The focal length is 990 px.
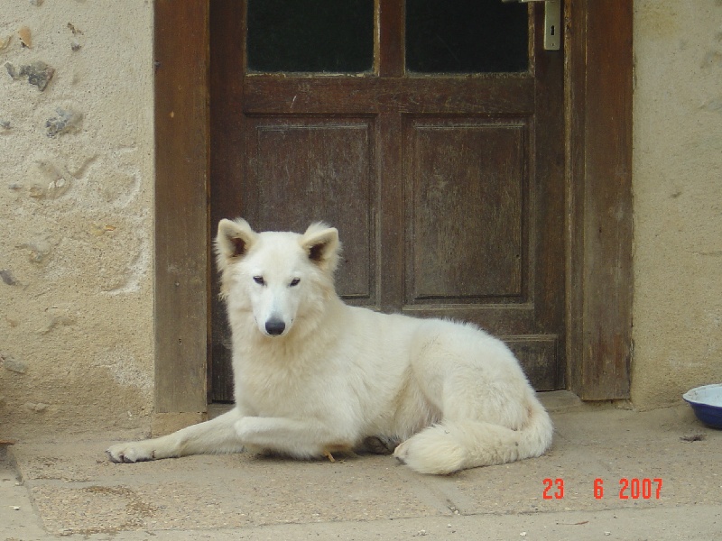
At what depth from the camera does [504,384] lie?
4.51 m

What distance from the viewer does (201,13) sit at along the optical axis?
4824mm

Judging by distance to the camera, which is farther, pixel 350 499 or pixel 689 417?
pixel 689 417

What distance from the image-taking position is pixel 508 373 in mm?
4562

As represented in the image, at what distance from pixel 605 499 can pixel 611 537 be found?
42 centimetres

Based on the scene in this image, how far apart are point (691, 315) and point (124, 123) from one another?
10.2 ft

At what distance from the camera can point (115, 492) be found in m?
3.99

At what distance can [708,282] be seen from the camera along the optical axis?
5.26 meters

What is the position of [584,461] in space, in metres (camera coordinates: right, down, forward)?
(1.01, 0.86, 4.46)

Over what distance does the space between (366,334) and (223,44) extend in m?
1.69

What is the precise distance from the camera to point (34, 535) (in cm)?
346

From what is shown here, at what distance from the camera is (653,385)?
5277mm

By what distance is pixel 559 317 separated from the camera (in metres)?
5.48

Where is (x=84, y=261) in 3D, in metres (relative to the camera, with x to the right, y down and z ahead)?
(-1.35, -0.04, 4.84)

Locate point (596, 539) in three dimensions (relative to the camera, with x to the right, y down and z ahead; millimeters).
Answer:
(820, 939, 3451)

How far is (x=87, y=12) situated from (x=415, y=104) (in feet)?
5.66

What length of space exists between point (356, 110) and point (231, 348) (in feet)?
4.67

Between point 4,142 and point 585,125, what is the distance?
291 cm

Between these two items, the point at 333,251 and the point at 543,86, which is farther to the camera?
the point at 543,86

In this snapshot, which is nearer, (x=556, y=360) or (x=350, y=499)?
(x=350, y=499)

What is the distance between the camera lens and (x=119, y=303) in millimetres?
4883
